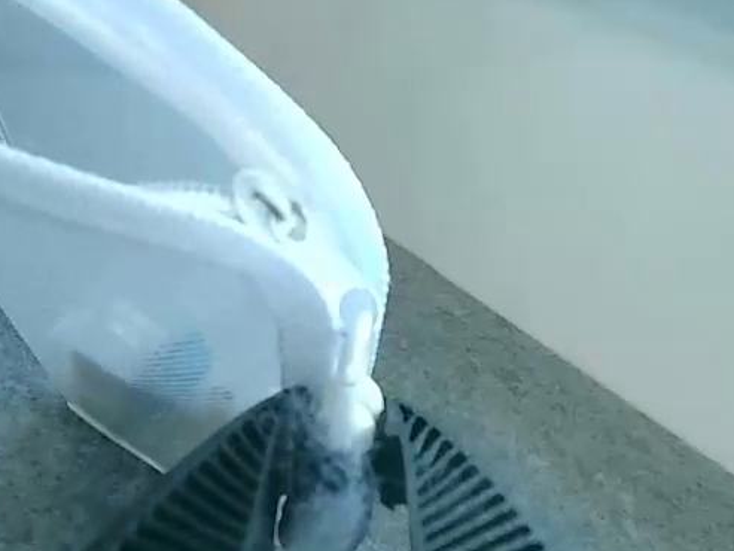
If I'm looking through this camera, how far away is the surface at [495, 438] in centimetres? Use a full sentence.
From the viewpoint of this photo, the surface at [495, 438] is 37.1 cm away.
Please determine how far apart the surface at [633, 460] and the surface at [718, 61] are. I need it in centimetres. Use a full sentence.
As the crow flies, the surface at [633, 460] to the surface at [718, 61] is 23.3 cm.
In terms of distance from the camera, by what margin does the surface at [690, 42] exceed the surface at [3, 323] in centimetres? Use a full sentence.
The extra depth of the surface at [690, 42] over the surface at [3, 323] is 5.4 cm.
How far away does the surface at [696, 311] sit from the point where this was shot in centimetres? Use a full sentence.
Measured from the camera, the surface at [696, 311] is 41.2 cm away.
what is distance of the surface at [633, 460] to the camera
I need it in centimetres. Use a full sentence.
Along the camera's viewing axis, the surface at [633, 460] is 39.7 cm out.
